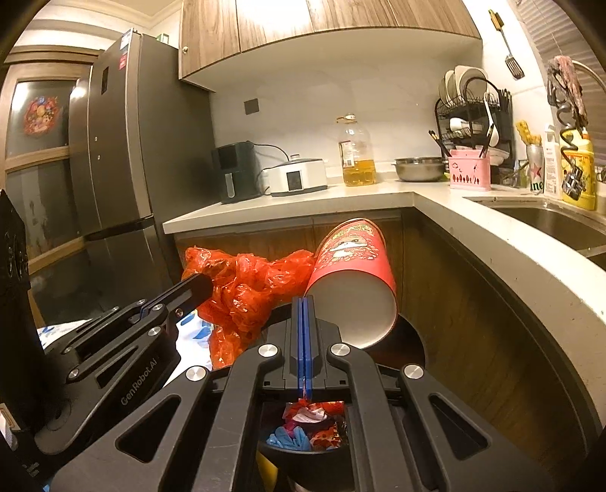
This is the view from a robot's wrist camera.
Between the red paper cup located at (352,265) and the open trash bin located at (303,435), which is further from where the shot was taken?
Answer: open trash bin
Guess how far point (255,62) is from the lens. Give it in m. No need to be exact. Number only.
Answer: 0.90
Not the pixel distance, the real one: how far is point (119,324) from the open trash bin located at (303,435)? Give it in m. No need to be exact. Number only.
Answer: 0.35
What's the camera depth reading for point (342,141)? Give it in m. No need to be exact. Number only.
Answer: 0.98
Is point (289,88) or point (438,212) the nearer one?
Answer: point (438,212)
